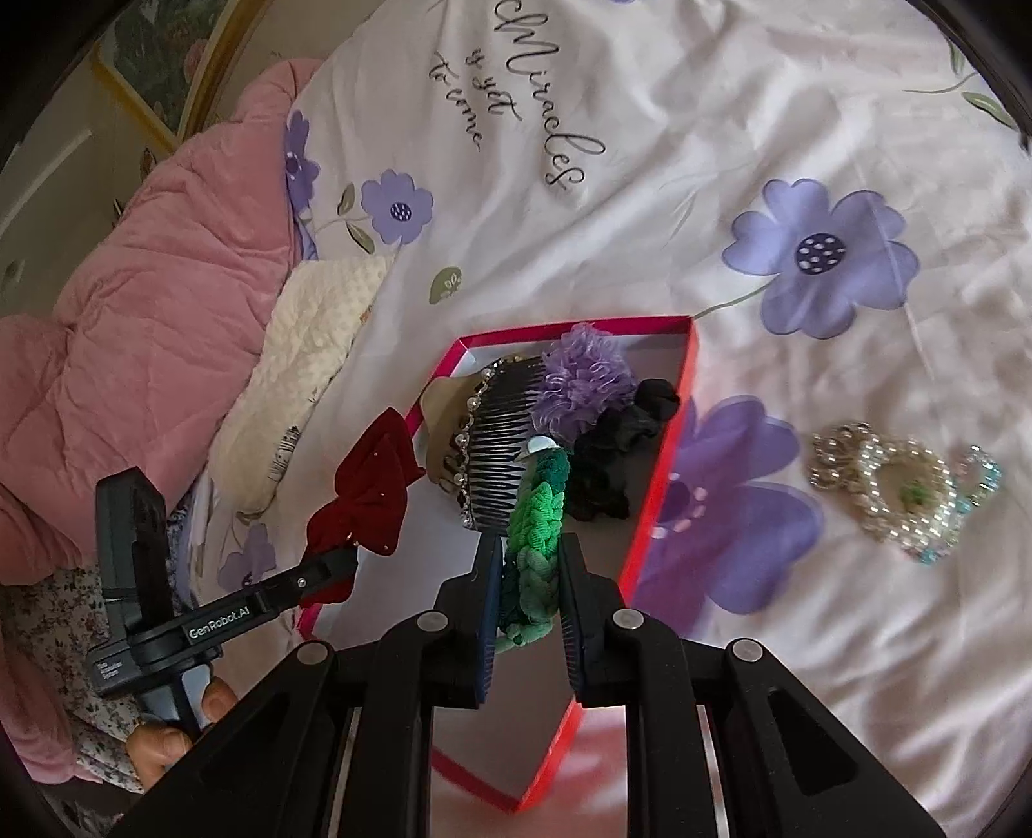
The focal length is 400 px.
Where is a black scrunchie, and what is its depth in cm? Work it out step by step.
Location: (596, 487)
Endpoints: (582, 521), (647, 379)
Size in the image = √((647 - 582)² + (521 - 379)²) = 156 px
Physical size ≈ 8.2 cm
Distance from the camera = focal length × physical size / size in the image = 400 × 8.2 / 156 = 21.0 cm
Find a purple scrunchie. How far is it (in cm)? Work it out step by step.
Location: (589, 376)
Endpoints: (531, 413), (622, 351)
Size in the image = √((622 - 531)² + (413 - 351)²) = 110 px
Physical size ≈ 6.8 cm
Distance from the camera = focal length × physical size / size in the image = 400 × 6.8 / 110 = 24.7 cm
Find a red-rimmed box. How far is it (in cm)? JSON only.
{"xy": [503, 751], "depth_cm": 15.3}
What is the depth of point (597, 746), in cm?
13.9
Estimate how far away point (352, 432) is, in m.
0.399
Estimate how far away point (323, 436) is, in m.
0.435
